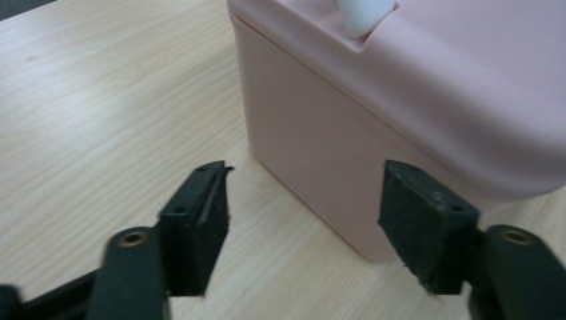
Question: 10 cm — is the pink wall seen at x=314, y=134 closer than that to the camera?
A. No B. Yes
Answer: A

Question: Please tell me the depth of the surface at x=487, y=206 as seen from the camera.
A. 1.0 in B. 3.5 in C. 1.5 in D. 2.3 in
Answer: B

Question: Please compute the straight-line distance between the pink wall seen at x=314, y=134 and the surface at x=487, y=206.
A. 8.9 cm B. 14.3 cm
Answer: A

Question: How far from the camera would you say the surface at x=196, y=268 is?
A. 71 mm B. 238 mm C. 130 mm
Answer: A

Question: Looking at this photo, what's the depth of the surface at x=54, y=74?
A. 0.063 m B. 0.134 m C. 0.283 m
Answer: C

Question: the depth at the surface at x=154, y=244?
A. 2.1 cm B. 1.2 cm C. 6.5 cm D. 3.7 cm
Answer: C

